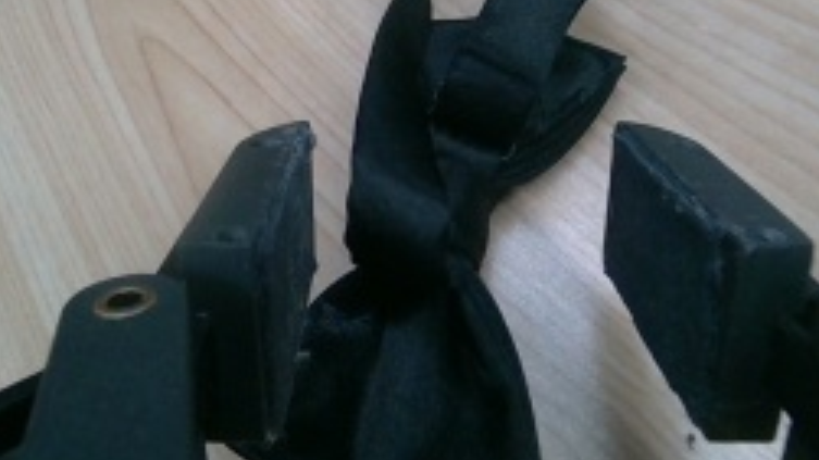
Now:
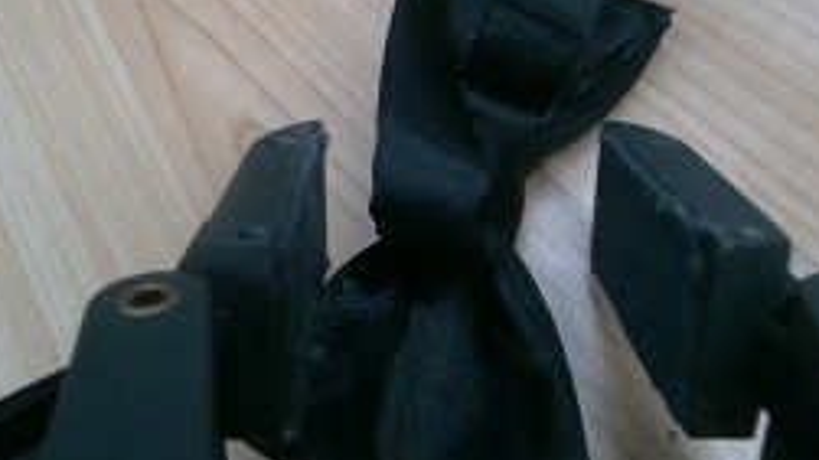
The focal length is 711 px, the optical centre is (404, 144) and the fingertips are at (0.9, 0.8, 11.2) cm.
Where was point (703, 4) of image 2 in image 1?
[656, 50]
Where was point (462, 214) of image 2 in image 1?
[426, 244]
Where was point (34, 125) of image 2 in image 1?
[43, 163]
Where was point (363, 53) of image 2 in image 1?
[347, 97]
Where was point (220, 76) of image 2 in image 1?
[215, 118]
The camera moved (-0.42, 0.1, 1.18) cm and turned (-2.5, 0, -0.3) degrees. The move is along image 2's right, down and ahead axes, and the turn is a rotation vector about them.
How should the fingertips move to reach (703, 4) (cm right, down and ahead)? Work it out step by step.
Same point in image 1: (656, 50)
Lens distortion: small
With the camera's turn undone = (656, 50) rotated by (2.5, 0, 0.3) degrees = (658, 20)
Shift in x = 658 - 703 = -45 px
Pixels from centre = 658 - 404 = 254 px
Depth = (focal length * move right - pixels from centre * move ahead) / shift = (711 * (-0.42) - 254 * 1.18) / (-45) = (-298.62 - 299.72) / (-45) = -598.34 / (-45) = 13.3 cm
Right of the camera = (x - centre x) * depth / focal length = (703 - 404) * 13.3 / 711 = 5.6 cm
Down from the camera = (y - centre y) * depth / focal length = (4 - 144) * 13.3 / 711 = -2.6 cm
Offset = (right, down, depth) - fingertips = (5.6, -2.6, 13.3) - (0.9, 0.8, 11.2) = (4.7, -3.4, 2.1) cm
Is that point where the fingertips would close? no
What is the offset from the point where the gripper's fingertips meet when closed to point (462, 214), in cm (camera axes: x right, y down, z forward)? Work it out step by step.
Same point in image 1: (426, 244)
Lens distortion: small
With the camera's turn undone = (426, 244) rotated by (2.5, 0, 0.3) degrees = (425, 213)
Shift in x = 425 - 462 = -37 px
Pixels from centre = 425 - 404 = 21 px
Depth = (focal length * move right - pixels from centre * move ahead) / shift = (711 * (-0.42) - 21 * 1.18) / (-37) = (-298.62 - 24.78) / (-37) = -323.4 / (-37) = 8.7 cm
Right of the camera = (x - centre x) * depth / focal length = (462 - 404) * 8.7 / 711 = 0.7 cm
Down from the camera = (y - centre y) * depth / focal length = (214 - 144) * 8.7 / 711 = 0.9 cm
Offset = (right, down, depth) - fingertips = (0.7, 0.9, 8.7) - (0.9, 0.8, 11.2) = (-0.2, 0.1, -2.5) cm
Is that point where the fingertips would close? yes
